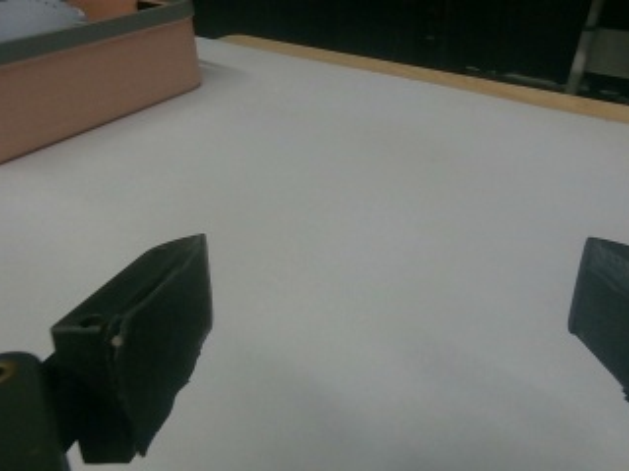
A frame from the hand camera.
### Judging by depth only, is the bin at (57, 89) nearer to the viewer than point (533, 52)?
Yes

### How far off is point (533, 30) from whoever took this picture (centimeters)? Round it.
165 centimeters

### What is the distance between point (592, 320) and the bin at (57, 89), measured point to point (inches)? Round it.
17 inches

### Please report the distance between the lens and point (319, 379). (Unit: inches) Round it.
8 inches

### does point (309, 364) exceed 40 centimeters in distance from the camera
No

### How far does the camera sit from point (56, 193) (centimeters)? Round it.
34 centimeters

